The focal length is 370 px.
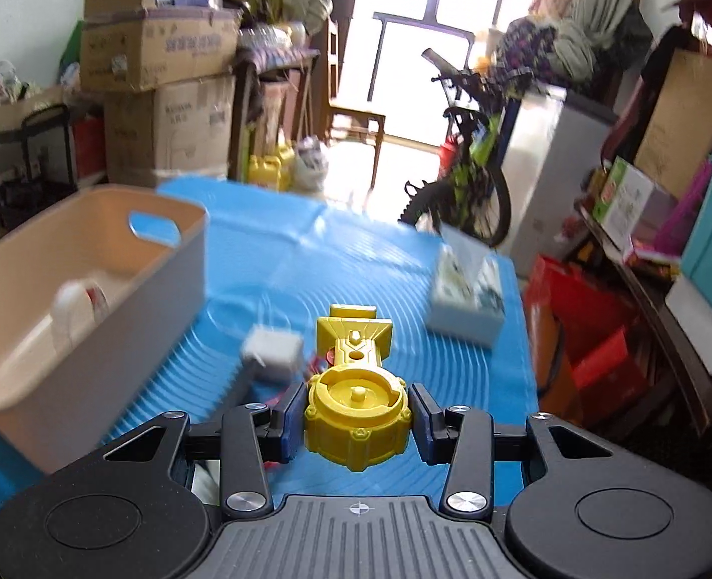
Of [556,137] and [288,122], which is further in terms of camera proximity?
[288,122]

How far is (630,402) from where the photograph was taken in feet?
2.127

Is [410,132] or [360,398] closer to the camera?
[360,398]

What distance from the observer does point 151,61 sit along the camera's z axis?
0.720 m

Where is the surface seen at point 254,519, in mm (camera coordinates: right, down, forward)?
(-17, 38, 52)

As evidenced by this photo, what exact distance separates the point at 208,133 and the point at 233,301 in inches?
36.08

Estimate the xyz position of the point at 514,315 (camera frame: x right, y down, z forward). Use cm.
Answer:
(22.4, 3.4, 49.5)

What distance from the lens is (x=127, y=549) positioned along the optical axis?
38 mm

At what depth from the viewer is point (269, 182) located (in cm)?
153.6

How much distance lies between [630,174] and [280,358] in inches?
39.74

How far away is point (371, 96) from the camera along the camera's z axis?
283.7 centimetres

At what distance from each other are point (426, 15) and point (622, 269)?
266.8 cm

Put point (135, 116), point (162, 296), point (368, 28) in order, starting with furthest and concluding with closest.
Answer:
point (368, 28)
point (135, 116)
point (162, 296)

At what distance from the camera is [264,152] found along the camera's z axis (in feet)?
5.350

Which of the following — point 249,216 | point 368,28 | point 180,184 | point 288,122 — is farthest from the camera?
point 368,28

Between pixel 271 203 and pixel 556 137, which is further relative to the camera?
pixel 556 137

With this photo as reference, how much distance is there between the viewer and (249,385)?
288 millimetres

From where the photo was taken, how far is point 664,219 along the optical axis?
695 millimetres

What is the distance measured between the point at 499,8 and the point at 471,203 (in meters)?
2.419

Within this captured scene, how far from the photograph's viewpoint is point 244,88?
3.801ft

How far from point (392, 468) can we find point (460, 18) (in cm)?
318.4

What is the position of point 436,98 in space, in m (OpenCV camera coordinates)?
(0.664, -1.603, 2.790)

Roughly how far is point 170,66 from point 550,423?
1108mm
